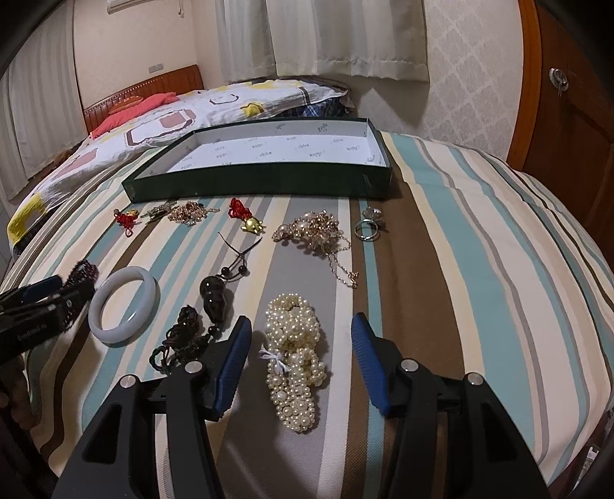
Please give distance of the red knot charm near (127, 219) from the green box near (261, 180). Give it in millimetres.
roughly 166 mm
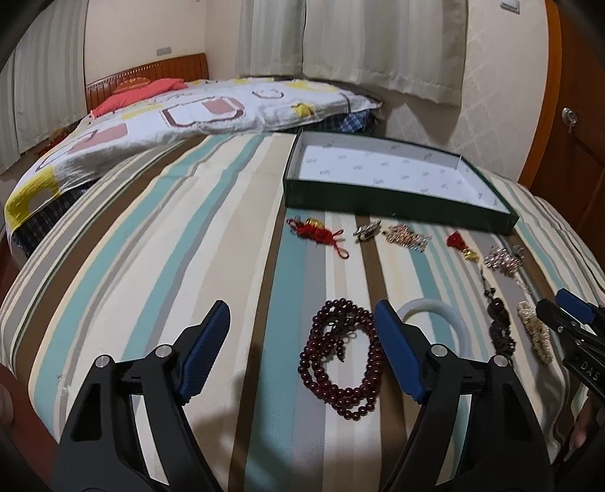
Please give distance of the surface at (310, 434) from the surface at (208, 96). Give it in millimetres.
roughly 947 mm
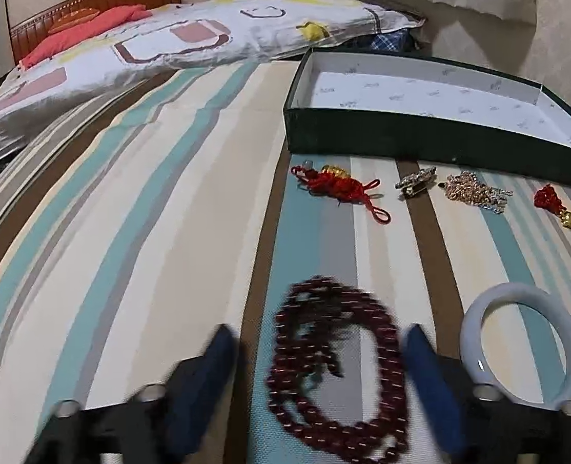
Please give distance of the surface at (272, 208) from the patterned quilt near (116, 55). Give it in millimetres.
roughly 608 mm
